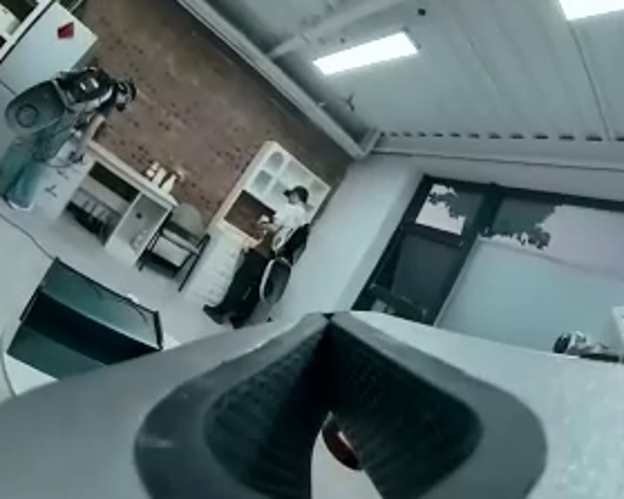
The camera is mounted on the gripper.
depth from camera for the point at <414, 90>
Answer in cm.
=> 303 cm.
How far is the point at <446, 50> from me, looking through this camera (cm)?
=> 227 cm.
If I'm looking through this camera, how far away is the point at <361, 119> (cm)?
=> 432 cm.
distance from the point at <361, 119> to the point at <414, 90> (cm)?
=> 135 cm.
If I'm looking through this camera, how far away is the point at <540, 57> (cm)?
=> 181 cm.
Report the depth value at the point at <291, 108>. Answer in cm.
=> 412 cm.
